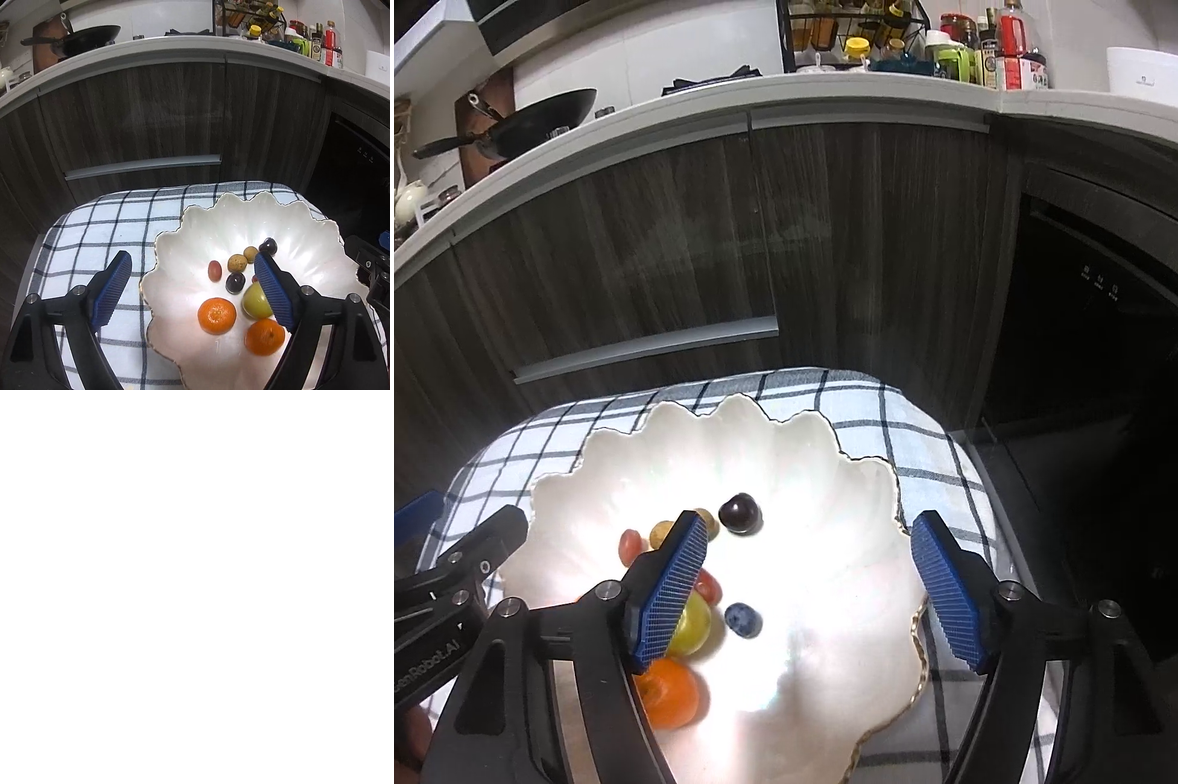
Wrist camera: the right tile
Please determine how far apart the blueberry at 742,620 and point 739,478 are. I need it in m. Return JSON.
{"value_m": 0.110}

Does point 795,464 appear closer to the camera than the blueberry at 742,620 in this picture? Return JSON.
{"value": false}

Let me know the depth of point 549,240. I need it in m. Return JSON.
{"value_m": 0.489}

